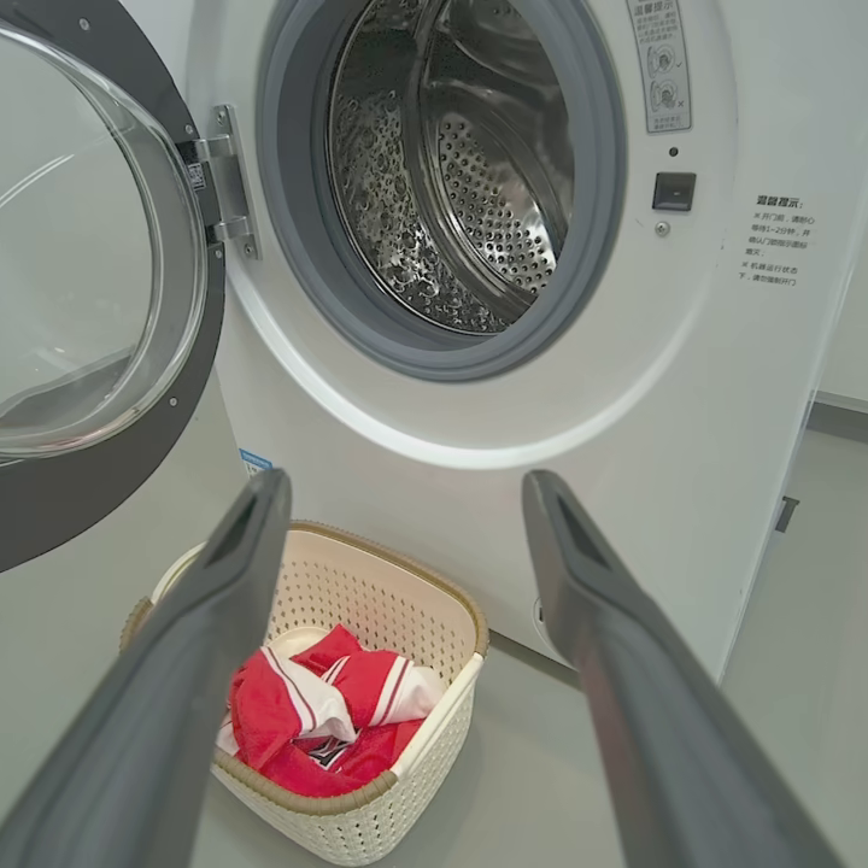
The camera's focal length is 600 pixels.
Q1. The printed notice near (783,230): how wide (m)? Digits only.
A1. 0.030

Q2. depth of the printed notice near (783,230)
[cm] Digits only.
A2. 29.9

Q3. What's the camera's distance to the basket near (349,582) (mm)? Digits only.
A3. 595

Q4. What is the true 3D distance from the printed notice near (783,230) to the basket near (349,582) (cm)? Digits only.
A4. 44.3

